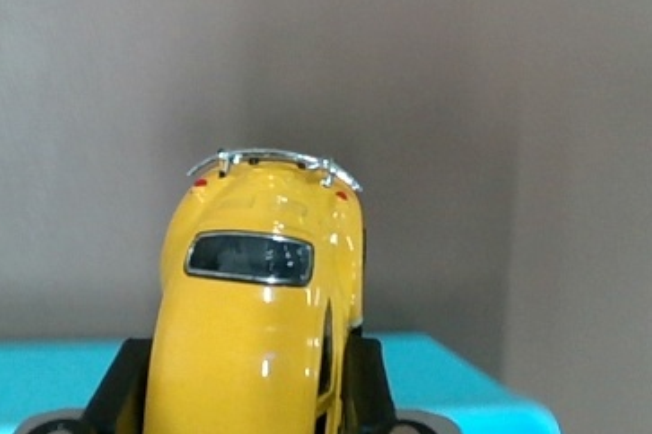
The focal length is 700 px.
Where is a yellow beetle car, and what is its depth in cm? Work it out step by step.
Position in the image: (261, 264)
Opposite edges: (154, 337), (342, 358)
Size in pixels = sqrt((342 - 154)^2 + (358 - 337)^2) = 189 px
Real size: about 3.9 cm
Depth = focal length * real size / size in pixels = 700 * 3.9 / 189 = 14.4 cm
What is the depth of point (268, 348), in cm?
13.8
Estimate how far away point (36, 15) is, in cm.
30.9
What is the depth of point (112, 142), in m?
0.32
